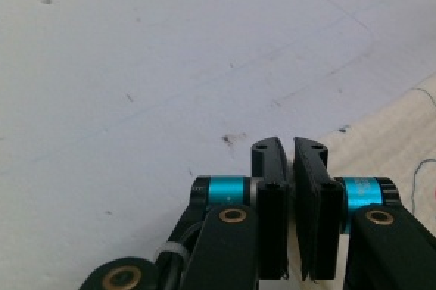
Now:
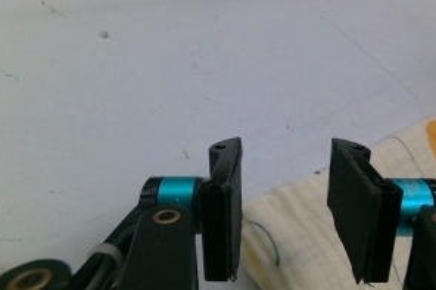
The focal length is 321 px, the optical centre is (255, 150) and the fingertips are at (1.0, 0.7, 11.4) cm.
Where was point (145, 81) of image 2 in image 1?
[89, 39]
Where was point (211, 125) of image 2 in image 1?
[154, 71]
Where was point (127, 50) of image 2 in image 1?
[70, 13]
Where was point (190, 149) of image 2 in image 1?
[134, 93]
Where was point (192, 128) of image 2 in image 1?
[136, 75]
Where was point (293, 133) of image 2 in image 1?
[237, 70]
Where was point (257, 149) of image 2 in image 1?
[200, 87]
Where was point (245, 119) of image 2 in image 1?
[188, 63]
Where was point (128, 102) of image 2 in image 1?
[73, 58]
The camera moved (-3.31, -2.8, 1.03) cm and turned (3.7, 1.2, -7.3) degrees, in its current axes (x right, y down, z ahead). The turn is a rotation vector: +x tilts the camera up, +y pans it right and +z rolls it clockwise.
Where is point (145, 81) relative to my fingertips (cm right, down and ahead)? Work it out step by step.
In image 1: (89, 39)
Lens distortion: small
Corrected for the turn = (89, 39) rotated by (-3.7, -1.2, 7.3) degrees = (98, 40)
Shift in x = 98 − 145 = -47 px
Pixels from centre = 98 − 255 = -157 px
Depth = (focal length × move right − pixels from centre × move ahead) / shift = (321 × (-3.31) − (-157) × 1.03) / (-47) = (-1062.51 − (-161.71)) / (-47) = -900.8 / (-47) = 19.2 cm
Right of the camera = (x − centre x) × depth / focal length = (145 − 255) × 19.2 / 321 = -6.6 cm
Down from the camera = (y − centre y) × depth / focal length = (81 − 150) × 19.2 / 321 = -4.1 cm
Offset = (right, down, depth) − fingertips = (-6.6, -4.1, 19.2) − (1.0, 0.7, 11.4) = (-7.6, -4.8, 7.8) cm
Would the fingertips close on that exact spot? no
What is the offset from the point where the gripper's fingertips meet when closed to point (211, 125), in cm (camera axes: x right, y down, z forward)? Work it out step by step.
In image 1: (154, 71)
Lens distortion: small
Corrected for the turn = (154, 71) rotated by (-3.7, -1.2, 7.3) degrees = (158, 80)
Shift in x = 158 − 211 = -53 px
Pixels from centre = 158 − 255 = -97 px
Depth = (focal length × move right − pixels from centre × move ahead) / shift = (321 × (-3.31) − (-97) × 1.03) / (-53) = (-1062.51 − (-99.91)) / (-53) = -962.6 / (-53) = 18.2 cm
Right of the camera = (x − centre x) × depth / focal length = (211 − 255) × 18.2 / 321 = -2.5 cm
Down from the camera = (y − centre y) × depth / focal length = (125 − 150) × 18.2 / 321 = -1.4 cm
Offset = (right, down, depth) − fingertips = (-2.5, -1.4, 18.2) − (1.0, 0.7, 11.4) = (-3.5, -2.1, 6.8) cm
Would the fingertips close on that exact spot? no
